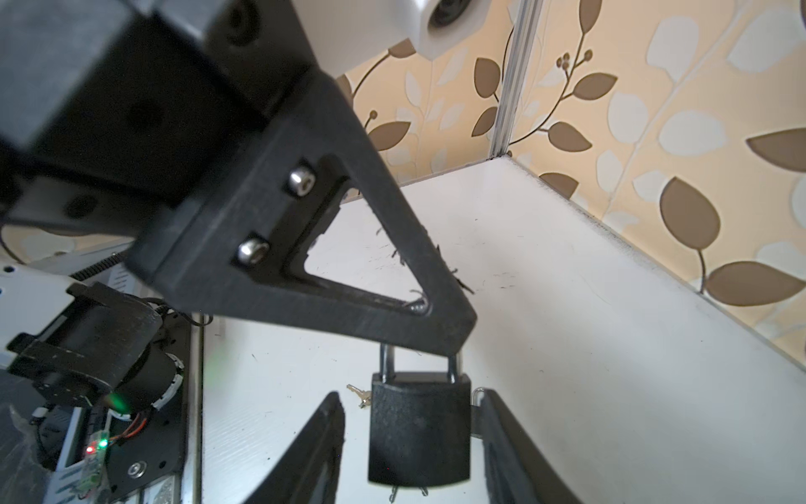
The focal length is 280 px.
**How much up or down, in end-effector terms, separates the jaws' aim from the dark grey padlock? Round it. Answer in a sentence.**
From the hand camera's perspective, the dark grey padlock is offset from the gripper centerline by 1cm up.

**How far away does the dark grey padlock sit from the point where this was shot? Round it. Answer in a sentence.**
The dark grey padlock appears at a camera distance of 8cm.

